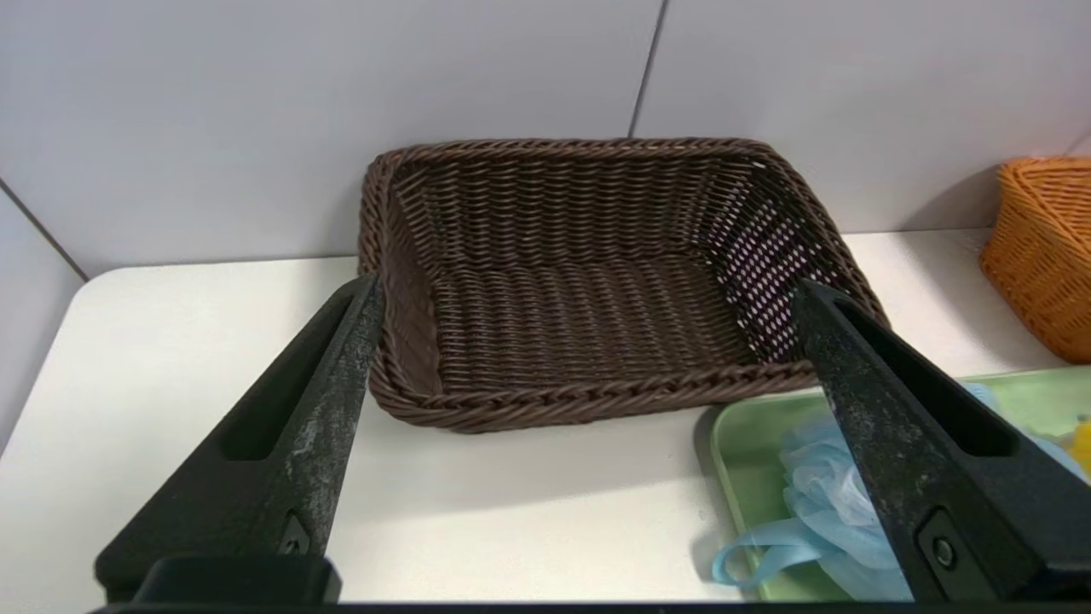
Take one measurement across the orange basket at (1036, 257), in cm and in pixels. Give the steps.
Physical span ≈ 14.9 cm
Edges: (1035, 159), (1035, 334)
Span in the image = 334 - 159 = 175 px
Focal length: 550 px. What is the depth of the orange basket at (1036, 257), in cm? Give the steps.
Depth = focal length * physical span / span in the image = 550 * 14.9 / 175 = 46.8 cm
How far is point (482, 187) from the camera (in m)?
0.380
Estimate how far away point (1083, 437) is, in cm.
33.8
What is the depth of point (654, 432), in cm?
36.9
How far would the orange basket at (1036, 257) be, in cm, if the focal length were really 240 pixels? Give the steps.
Depth = focal length * physical span / span in the image = 240 * 14.9 / 175 = 20.4 cm
